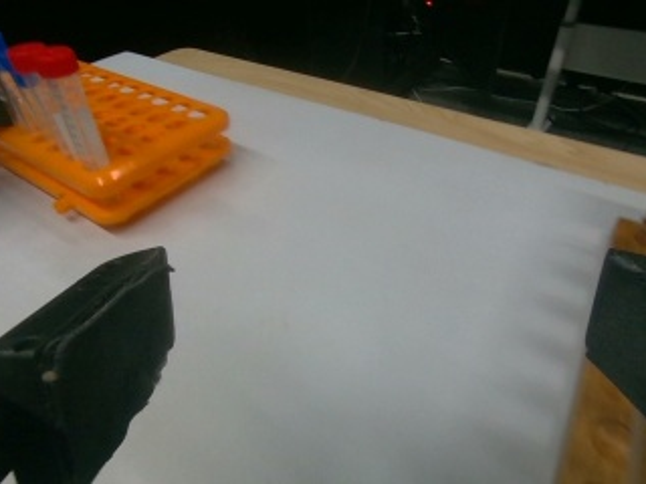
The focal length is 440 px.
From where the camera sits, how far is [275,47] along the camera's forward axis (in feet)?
5.101

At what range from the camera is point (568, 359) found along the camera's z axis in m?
0.223

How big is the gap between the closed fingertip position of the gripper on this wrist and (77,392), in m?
0.070

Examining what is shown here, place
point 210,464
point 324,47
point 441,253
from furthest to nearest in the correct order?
point 324,47
point 441,253
point 210,464

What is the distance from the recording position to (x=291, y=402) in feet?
0.699

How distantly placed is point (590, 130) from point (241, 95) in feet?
5.223

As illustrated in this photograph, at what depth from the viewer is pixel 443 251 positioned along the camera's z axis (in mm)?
287

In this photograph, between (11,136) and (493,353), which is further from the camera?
(11,136)

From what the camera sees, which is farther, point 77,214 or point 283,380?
point 77,214

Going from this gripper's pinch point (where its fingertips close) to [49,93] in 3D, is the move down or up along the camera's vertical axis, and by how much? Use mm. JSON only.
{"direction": "up", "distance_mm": 91}

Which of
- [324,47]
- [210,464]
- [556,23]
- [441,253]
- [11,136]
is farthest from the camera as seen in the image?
[556,23]

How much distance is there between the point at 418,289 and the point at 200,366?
0.131 metres

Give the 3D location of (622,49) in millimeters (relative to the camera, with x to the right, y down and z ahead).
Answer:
(938, -603, 1336)

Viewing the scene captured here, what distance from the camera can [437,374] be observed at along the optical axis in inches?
8.70

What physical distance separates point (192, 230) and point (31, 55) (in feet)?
0.447

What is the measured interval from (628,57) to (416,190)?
1.445 m

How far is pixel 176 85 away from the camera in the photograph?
0.505 metres

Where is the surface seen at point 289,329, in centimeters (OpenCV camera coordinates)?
(-1.8, 4.9, 24.6)

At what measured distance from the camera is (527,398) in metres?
0.209

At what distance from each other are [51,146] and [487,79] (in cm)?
157.3

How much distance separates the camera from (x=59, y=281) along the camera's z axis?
0.921ft

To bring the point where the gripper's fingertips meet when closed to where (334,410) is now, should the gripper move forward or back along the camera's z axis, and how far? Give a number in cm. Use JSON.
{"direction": "forward", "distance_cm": 9.7}

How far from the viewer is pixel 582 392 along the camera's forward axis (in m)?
0.194

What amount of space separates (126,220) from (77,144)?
0.222 ft

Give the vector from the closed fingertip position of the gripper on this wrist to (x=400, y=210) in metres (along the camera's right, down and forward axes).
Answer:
(0.045, -0.029, 0.208)

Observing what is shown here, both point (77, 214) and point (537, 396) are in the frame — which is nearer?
point (537, 396)

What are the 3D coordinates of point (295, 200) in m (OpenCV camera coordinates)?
(-0.020, -0.031, 0.335)
